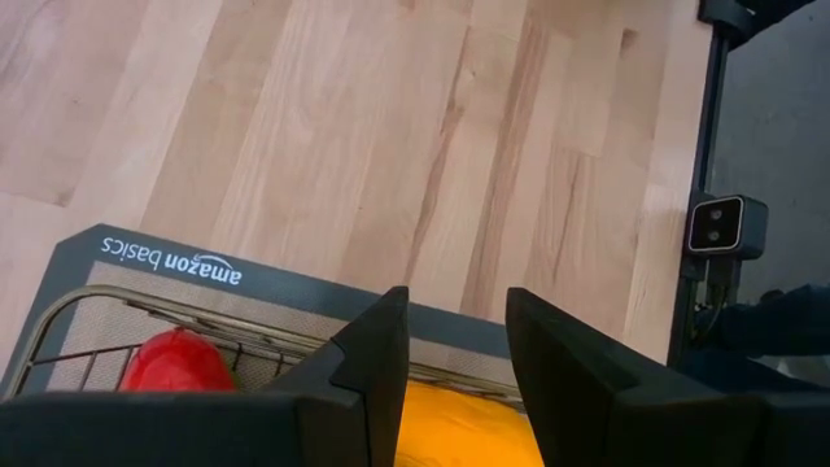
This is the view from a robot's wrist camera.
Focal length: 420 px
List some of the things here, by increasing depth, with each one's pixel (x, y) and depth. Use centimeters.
1. orange object: [440, 427], 19.4 cm
2. red object: [179, 359], 21.3 cm
3. gray baking mat: [103, 254], 28.0 cm
4. metal wire basket: [241, 343], 28.8 cm

